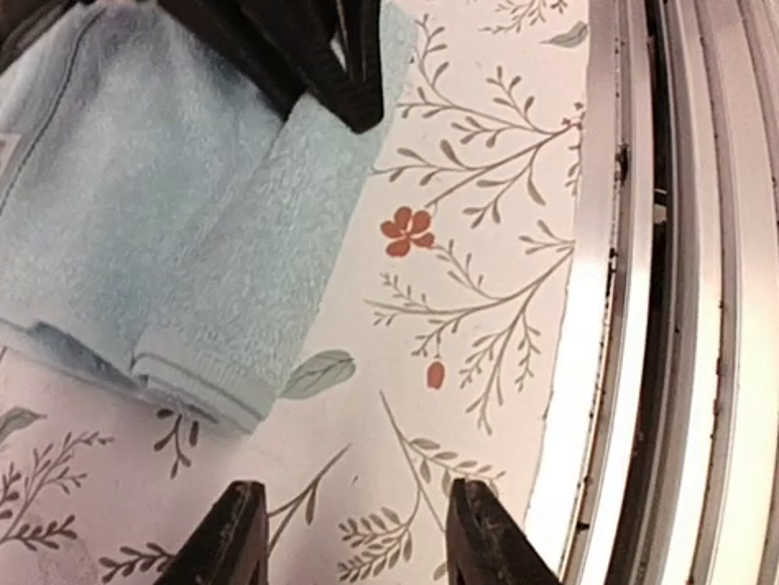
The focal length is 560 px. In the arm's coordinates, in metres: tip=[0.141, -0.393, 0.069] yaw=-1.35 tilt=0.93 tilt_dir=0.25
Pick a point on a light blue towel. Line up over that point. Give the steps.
Light blue towel: at (143, 242)
Where the gripper would land: (367, 500)
Offset right in the image ~ -0.076 m
Offset up in the image ~ 0.082 m
Image right, in the arm's axes = (cos(yaw), sin(yaw)) = (cos(-1.35), sin(-1.35)) = (0.219, -0.976)
Image up, in the arm's axes = (-sin(yaw), cos(yaw)) = (0.976, 0.219)
Move = offset right * image right + offset up * image up = -0.076 * (0.219, -0.976) + 0.082 * (0.976, 0.219) = (0.063, 0.092) m
Goal = tip + move = (0.141, -0.393) + (0.063, 0.092) = (0.204, -0.301) m
Distance to move = sqrt(0.063**2 + 0.092**2) = 0.112 m
Lined up before the move (within 0.02 m)? 0.112 >= 0.02, so no
